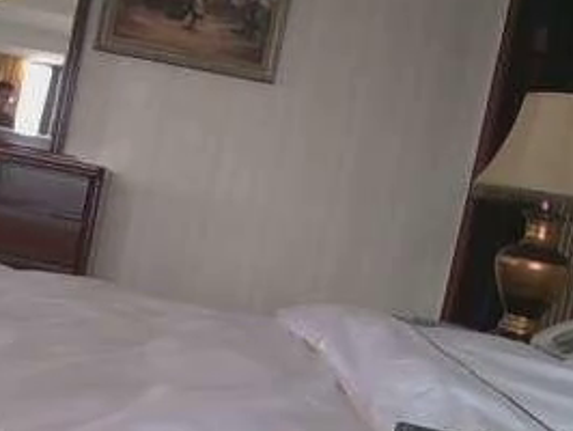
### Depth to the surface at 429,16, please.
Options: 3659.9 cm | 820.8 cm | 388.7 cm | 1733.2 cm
388.7 cm

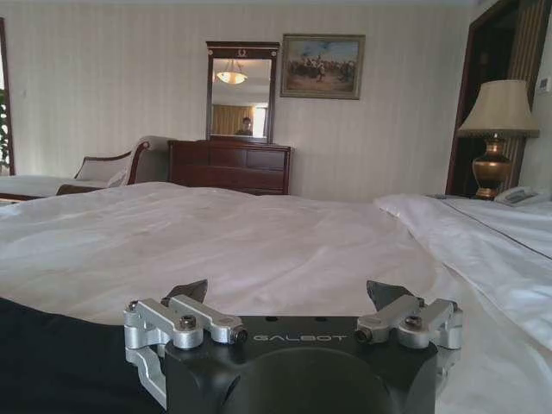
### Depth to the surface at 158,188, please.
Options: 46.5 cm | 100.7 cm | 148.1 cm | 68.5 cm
148.1 cm

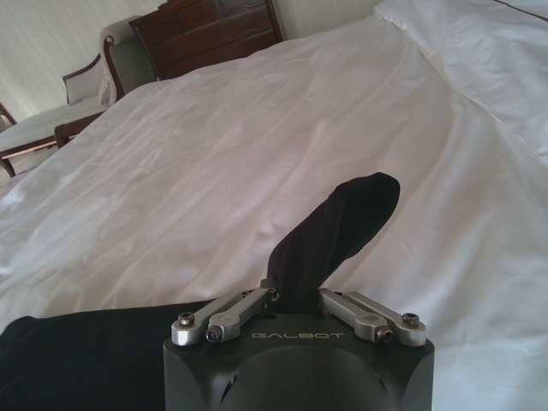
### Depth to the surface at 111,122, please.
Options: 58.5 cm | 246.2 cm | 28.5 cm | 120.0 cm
120.0 cm

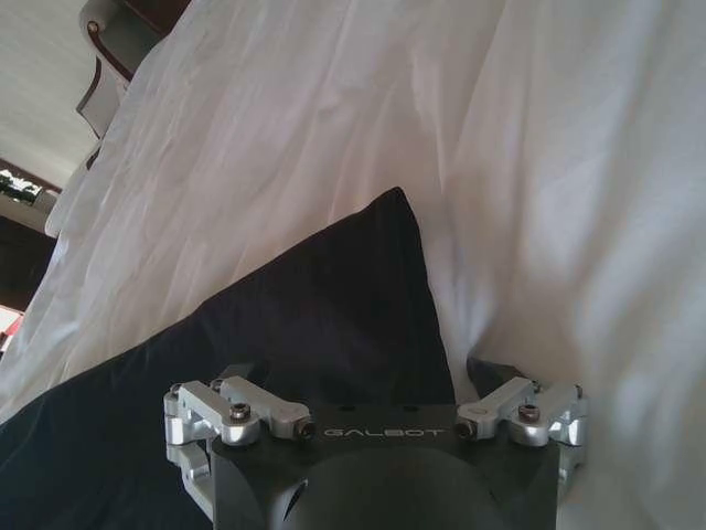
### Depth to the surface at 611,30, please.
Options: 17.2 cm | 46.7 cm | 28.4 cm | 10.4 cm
17.2 cm

